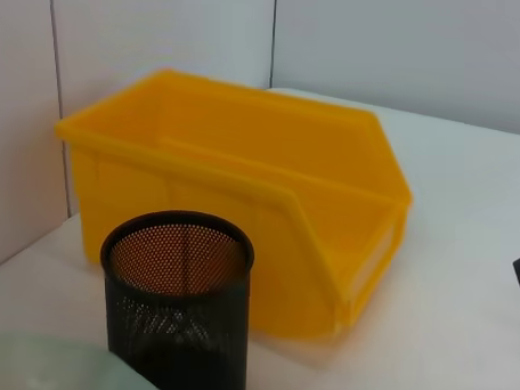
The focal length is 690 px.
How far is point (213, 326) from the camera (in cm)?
35.2
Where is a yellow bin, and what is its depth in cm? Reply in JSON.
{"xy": [300, 171], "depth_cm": 53.7}
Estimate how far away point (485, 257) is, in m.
0.541
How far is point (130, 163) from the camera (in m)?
0.458
